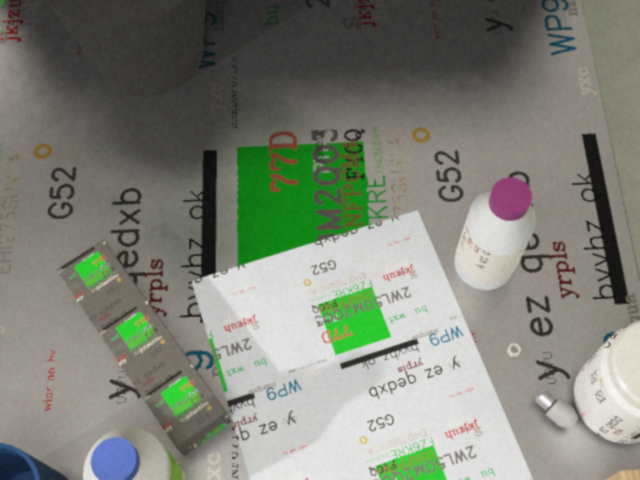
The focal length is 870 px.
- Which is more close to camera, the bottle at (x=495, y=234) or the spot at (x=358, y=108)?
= bottle at (x=495, y=234)
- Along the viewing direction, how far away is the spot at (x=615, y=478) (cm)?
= 63.8
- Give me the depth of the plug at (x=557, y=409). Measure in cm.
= 68.4
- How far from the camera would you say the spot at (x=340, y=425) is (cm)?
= 69.9
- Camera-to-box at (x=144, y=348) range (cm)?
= 68.9
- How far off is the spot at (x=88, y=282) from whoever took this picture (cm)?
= 71.3
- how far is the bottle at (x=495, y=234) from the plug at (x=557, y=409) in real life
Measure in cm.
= 15.0
